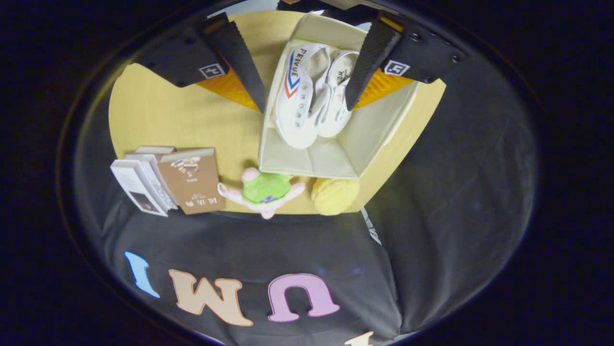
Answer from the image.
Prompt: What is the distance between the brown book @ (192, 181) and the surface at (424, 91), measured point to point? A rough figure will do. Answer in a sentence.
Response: A string stretched from the brown book @ (192, 181) to the surface at (424, 91) would measure 31 inches.

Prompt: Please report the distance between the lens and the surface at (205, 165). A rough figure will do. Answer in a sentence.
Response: Relative to the camera, the surface at (205, 165) sits at a depth of 14 inches.

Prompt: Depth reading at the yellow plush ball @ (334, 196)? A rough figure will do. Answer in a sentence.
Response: The camera depth at the yellow plush ball @ (334, 196) is 18 inches.

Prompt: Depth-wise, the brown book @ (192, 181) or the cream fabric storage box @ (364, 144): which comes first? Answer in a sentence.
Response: Looking at the brown book @ (192, 181) and the cream fabric storage box @ (364, 144), the camera sits closer to the cream fabric storage box.

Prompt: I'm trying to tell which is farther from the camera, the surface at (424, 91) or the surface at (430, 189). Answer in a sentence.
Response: Of the surface at (424, 91) and the surface at (430, 189), the camera is farther from the surface at (430, 189).

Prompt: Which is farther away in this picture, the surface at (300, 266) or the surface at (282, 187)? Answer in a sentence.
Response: Comparing the surface at (300, 266) with the surface at (282, 187), the object at greater depth is the surface at (300, 266).

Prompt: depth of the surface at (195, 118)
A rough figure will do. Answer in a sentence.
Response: The surface at (195, 118) sits 12 inches from the camera.

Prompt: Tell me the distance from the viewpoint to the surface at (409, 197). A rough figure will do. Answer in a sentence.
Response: The camera depth at the surface at (409, 197) is 26 inches.

